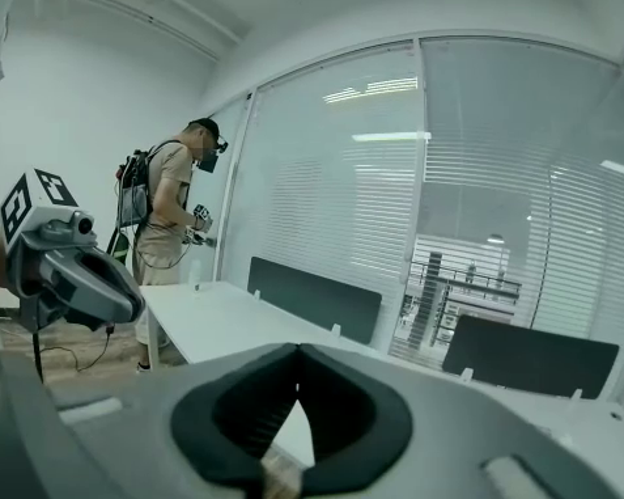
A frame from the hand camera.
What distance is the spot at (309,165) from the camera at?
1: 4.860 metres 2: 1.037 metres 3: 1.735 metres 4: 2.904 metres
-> 2
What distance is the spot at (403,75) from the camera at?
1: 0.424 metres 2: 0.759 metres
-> 2
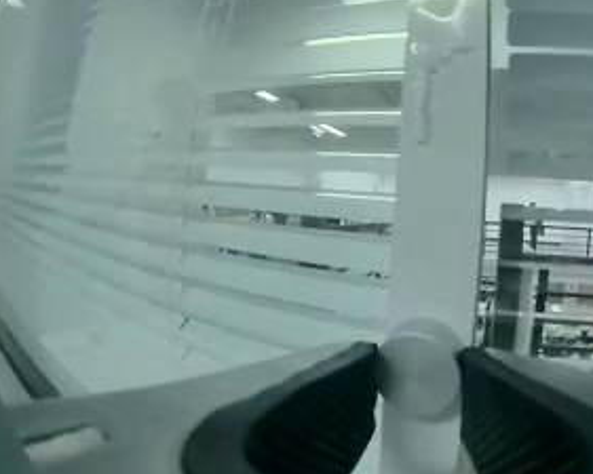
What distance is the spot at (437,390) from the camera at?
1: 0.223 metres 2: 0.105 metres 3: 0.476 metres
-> 2
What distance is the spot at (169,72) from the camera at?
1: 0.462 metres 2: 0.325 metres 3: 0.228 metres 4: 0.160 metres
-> 3
